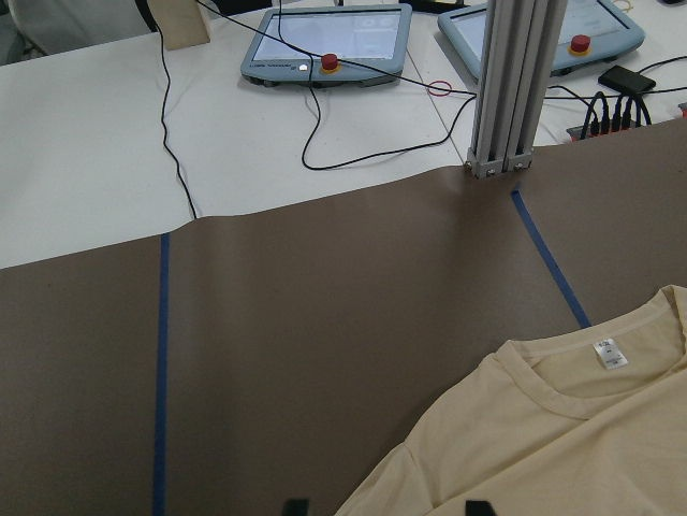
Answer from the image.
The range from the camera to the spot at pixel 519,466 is thirty-nine centimetres.
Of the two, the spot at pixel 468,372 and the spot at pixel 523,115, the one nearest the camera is the spot at pixel 468,372.
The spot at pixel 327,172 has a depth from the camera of seventy-six centimetres.
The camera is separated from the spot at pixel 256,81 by ninety-two centimetres.
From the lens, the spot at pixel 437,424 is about forty-one centimetres away.
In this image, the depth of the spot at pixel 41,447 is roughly forty-four centimetres.
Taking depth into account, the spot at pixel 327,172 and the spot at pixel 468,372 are forty-two centimetres apart.
